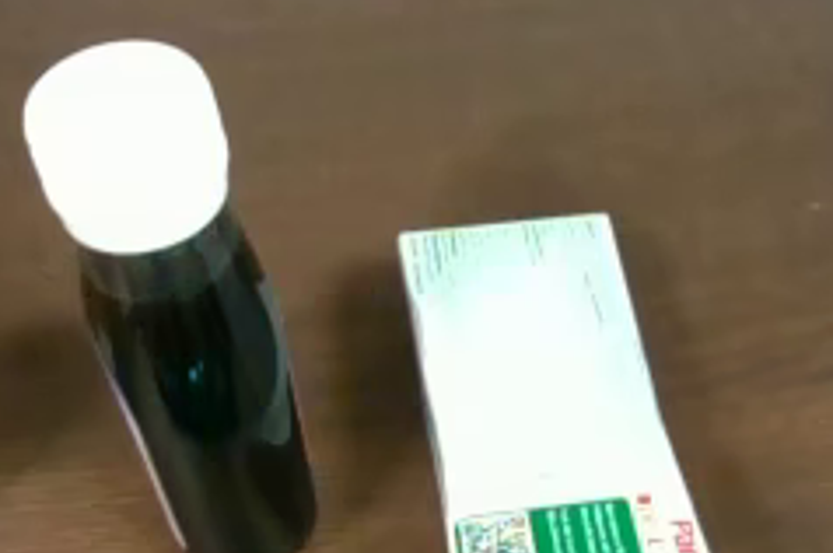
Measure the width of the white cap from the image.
2.9 centimetres.
